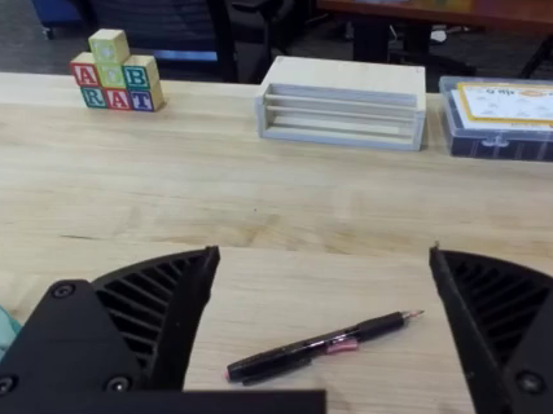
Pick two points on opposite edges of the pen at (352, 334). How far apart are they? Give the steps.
Physical size ≈ 14.7 cm
Edges: (227, 378), (422, 311)
Size in pixels = √((422 - 227)² + (378 - 311)²) = 206 px
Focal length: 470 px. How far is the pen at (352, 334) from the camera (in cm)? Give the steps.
Depth = focal length · physical size / size in pixels = 470 · 14.7 / 206 = 33.5 cm
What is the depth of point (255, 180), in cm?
48.2
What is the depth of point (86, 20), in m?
1.44
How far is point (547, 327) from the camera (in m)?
0.12
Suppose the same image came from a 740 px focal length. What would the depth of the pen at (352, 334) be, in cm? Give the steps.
Depth = focal length · physical size / size in pixels = 740 · 14.7 / 206 = 52.8 cm
